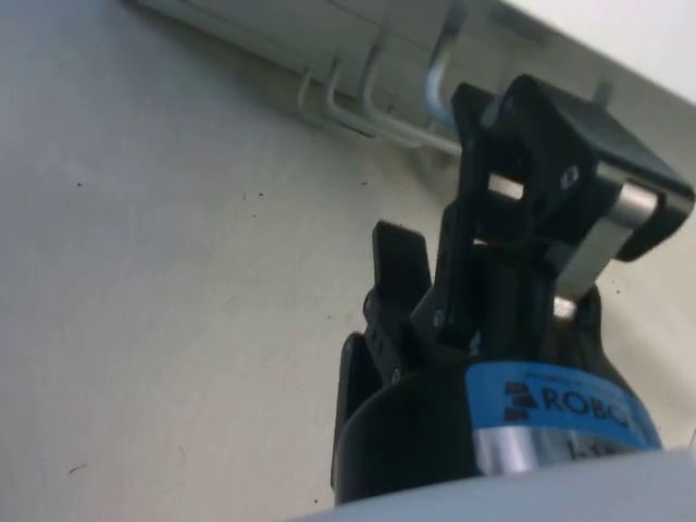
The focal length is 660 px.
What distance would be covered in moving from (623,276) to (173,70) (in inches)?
16.55

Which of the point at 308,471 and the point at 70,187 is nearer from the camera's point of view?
the point at 70,187

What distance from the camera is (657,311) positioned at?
0.619m

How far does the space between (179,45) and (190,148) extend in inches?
2.82

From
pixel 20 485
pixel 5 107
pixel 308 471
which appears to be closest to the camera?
pixel 5 107

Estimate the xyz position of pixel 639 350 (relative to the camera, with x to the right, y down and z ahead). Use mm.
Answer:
(272, 73, 625)

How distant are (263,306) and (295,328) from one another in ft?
0.108

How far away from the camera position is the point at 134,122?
18.75 inches

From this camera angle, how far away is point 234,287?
52.1 centimetres

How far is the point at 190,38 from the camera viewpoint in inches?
18.59

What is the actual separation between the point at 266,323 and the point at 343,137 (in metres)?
0.160

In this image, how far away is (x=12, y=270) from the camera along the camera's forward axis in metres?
0.479

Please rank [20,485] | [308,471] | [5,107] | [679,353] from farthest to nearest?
[679,353]
[308,471]
[20,485]
[5,107]

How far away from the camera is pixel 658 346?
62.8 cm

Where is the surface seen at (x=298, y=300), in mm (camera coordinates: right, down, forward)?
(-42, 23, 536)

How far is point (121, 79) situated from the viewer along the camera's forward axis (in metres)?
0.468

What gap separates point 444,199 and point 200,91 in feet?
0.684

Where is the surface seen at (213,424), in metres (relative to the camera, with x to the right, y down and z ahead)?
(-0.111, 0.124, 0.543)

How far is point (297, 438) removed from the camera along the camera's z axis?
1.849 ft

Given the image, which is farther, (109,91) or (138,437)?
(138,437)

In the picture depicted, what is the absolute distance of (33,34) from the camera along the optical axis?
44.9cm

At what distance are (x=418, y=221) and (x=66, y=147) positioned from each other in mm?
270

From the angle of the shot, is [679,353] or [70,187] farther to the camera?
[679,353]
